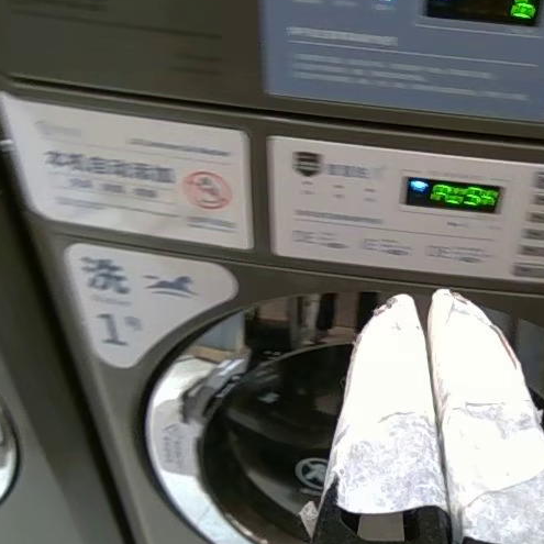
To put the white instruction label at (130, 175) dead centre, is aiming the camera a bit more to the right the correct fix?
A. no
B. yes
A
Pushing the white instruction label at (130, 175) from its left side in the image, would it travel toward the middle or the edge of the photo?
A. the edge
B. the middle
B
